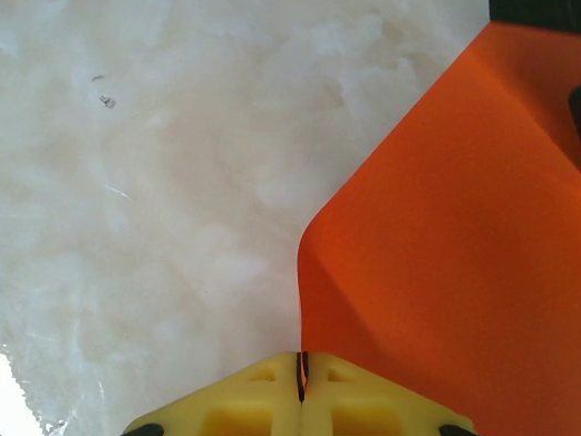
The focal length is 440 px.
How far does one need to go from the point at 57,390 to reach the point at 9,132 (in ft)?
0.257

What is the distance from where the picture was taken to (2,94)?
139 millimetres

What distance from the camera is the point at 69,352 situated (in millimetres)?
116

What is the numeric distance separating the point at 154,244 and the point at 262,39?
8.1 centimetres

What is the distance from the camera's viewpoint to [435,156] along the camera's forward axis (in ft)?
0.460

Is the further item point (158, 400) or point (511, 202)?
point (511, 202)

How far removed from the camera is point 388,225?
132 millimetres

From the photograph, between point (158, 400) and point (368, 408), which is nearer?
point (368, 408)

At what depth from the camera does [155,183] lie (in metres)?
0.133

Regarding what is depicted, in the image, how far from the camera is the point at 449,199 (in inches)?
5.31

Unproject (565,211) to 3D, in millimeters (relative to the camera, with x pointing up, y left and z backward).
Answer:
(2, -85, -133)

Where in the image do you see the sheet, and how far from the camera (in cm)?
(468, 274), 12.7 cm

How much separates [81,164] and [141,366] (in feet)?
0.205

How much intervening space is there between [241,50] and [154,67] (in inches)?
1.17

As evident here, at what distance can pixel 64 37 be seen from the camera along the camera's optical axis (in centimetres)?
14.8

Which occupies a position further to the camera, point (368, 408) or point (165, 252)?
point (165, 252)

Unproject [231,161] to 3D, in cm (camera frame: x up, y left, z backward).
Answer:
(1.8, 1.8, -13.7)

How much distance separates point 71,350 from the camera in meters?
0.116
